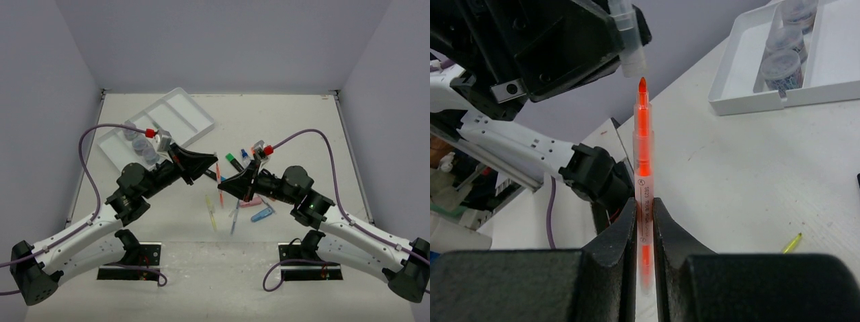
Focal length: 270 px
Tell me the distance from the camera to the jars @ (782, 65). In mm, please.
=> Roughly 443 mm
dist the jars @ (782, 65) to the orange pen @ (642, 155) in mm?
=> Roughly 423 mm
Is point (675, 158) farther from the camera than the orange pen @ (642, 155)?
=> Yes
In terms of depth, which comes first from the camera: point (535, 177) or point (766, 141)?
=> Point (766, 141)
Tell which is farther away: point (607, 25) or point (762, 86).
=> Point (762, 86)
Is point (736, 70) more than 400 mm from where the picture was taken?
=> Yes
What's the camera depth reading for point (706, 41) in mm?
=> Roughly 716 mm
how far is point (736, 70) from point (762, 86) in real life
In mm, please.
=> Roughly 101 mm
